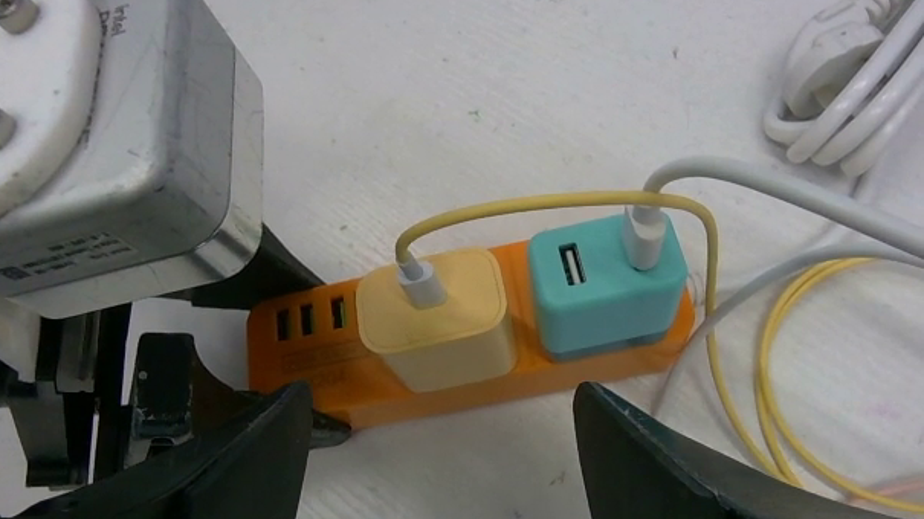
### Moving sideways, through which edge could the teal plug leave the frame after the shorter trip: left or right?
right

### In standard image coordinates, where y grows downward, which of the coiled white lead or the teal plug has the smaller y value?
the coiled white lead

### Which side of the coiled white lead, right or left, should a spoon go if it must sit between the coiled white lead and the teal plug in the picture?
left

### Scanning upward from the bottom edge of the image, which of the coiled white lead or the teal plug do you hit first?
the teal plug

